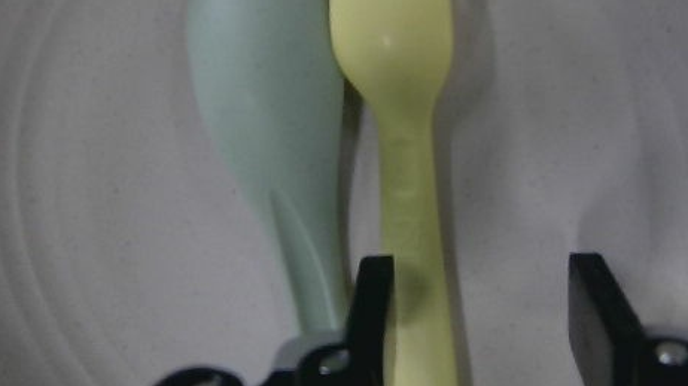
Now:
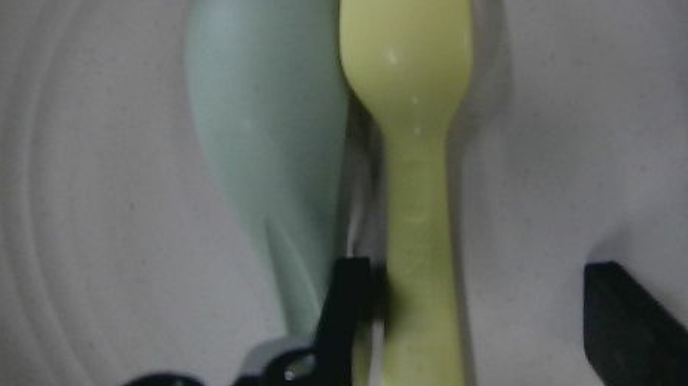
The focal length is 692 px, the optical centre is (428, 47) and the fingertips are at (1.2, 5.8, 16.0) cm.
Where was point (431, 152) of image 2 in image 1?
[418, 131]
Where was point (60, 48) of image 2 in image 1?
[46, 41]
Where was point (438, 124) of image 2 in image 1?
[424, 104]
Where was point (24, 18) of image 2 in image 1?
[11, 14]
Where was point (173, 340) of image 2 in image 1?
[159, 318]
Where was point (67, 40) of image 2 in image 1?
[53, 34]
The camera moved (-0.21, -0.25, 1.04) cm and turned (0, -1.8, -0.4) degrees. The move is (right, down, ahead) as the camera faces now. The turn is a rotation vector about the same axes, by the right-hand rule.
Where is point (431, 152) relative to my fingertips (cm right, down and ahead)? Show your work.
In image 1: (418, 131)
Lens distortion: too large to triangulate
Estimated depth ≈ 14.2 cm
Right of the camera = (x − centre x) × depth / focal length = (431 − 428) × 14.2 / 692 = 0.1 cm
Down from the camera = (y − centre y) × depth / focal length = (152 − 47) × 14.2 / 692 = 2.2 cm
From the fingertips = (right, down, depth) − fingertips = (0.1, 2.2, 14.2) − (1.2, 5.8, 16.0) = (-1.1, -3.6, -1.8) cm
Between the fingers? no
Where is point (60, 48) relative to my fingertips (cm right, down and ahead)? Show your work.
In image 1: (46, 41)
Lens distortion: small
With the camera's turn undone = (46, 41) rotated by (0, 1.8, 0.4) degrees = (74, 39)
Disparity in x = 74 − 60 = 14 px
Pixels from centre = 74 − 428 = -354 px
Depth = (focal length × move right − pixels from centre × move ahead) / disparity = (692 × (-0.21) − (-354) × 1.04) / 14 = (-145.32 − (-368.16)) / 14 = 222.84 / 14 = 15.9 cm
Right of the camera = (x − centre x) × depth / focal length = (60 − 428) × 15.9 / 692 = -8.5 cm
Down from the camera = (y − centre y) × depth / focal length = (48 − 47) × 15.9 / 692 = 0.0 cm
From the fingertips = (right, down, depth) − fingertips = (-8.5, 0.0, 15.9) − (1.2, 5.8, 16.0) = (-9.7, -5.8, -0.1) cm
Between the fingers? no
